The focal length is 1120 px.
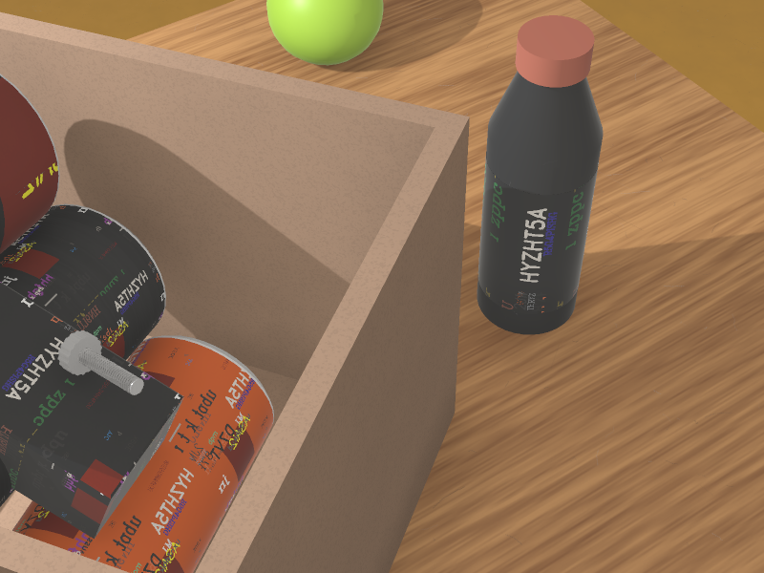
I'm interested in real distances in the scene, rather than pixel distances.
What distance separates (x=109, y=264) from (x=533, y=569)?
208 millimetres

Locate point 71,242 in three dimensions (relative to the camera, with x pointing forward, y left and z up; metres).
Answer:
(0.429, 0.119, 0.017)

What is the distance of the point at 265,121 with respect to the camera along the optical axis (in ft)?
1.333

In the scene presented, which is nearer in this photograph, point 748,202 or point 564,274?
point 564,274

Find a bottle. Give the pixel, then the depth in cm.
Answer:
(540, 180), 46.5 cm

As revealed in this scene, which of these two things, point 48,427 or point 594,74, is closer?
point 48,427

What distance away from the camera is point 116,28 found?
1969mm

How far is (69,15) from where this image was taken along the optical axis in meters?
1.998

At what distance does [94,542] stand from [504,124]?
22.8 centimetres

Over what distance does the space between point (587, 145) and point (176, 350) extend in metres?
0.186

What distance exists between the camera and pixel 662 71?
675mm

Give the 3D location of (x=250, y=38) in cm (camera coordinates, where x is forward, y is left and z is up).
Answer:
(70.5, 8.2, 15.6)

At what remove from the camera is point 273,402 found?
0.510 m

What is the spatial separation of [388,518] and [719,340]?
201 mm

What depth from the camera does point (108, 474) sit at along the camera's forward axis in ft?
1.198

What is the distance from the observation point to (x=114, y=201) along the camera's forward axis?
47.2cm

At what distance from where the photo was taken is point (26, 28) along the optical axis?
1.386 ft

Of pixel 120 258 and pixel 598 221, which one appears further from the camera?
pixel 598 221
